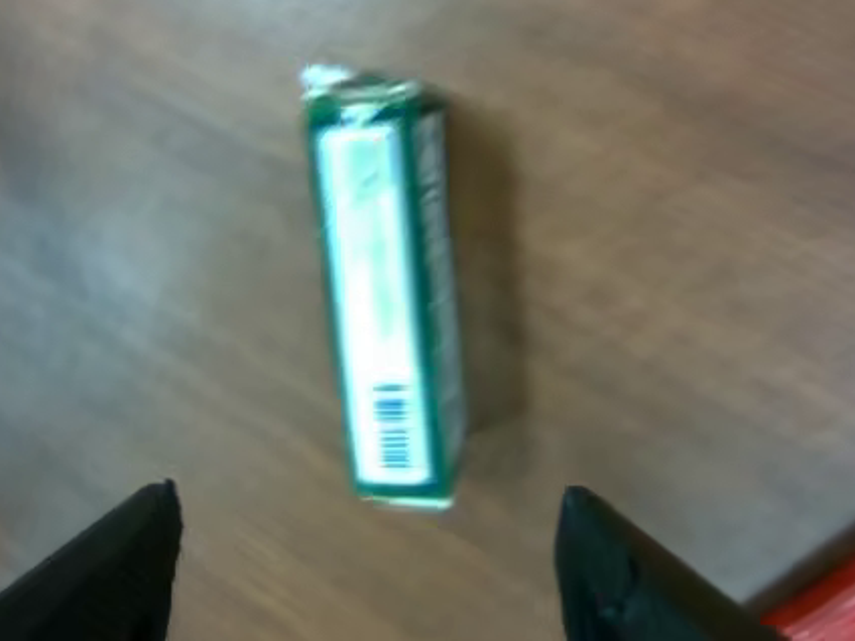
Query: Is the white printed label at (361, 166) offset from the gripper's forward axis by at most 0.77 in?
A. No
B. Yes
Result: A.
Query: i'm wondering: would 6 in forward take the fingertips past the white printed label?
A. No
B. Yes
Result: B.
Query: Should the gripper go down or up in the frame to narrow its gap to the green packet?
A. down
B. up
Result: B.
